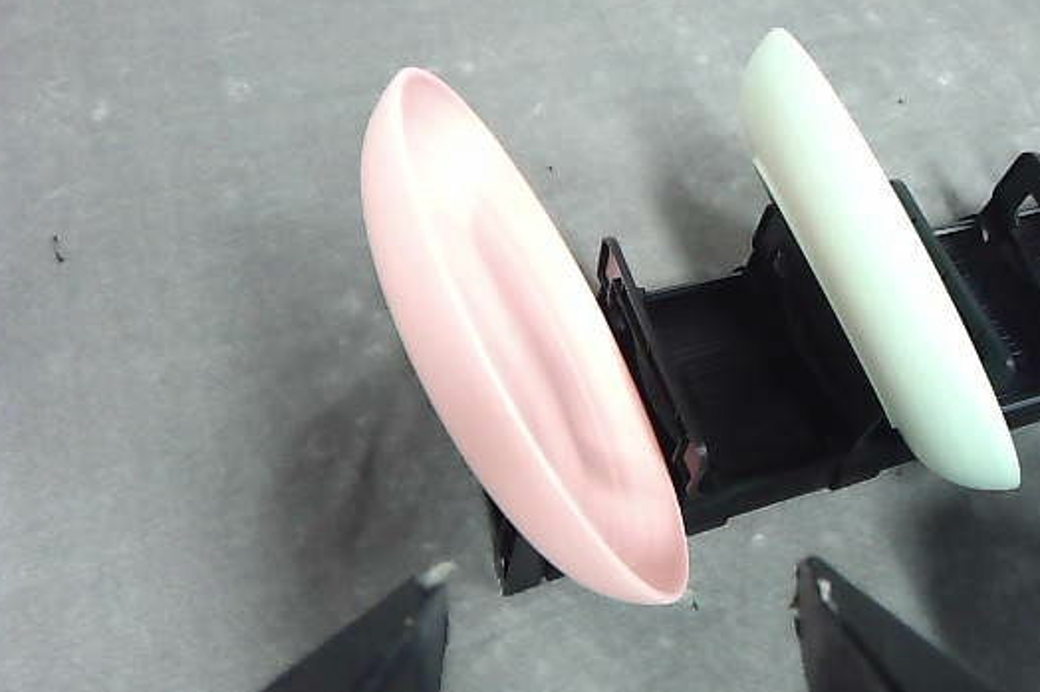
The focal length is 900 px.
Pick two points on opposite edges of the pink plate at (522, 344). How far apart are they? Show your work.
Real span ≈ 16.5 cm
Edges: (384, 92), (639, 603)
Apparent span = √((639 − 384)² + (603 − 92)²) = 571 px
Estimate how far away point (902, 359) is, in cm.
28.3
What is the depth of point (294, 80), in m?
0.482
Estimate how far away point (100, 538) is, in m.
0.356
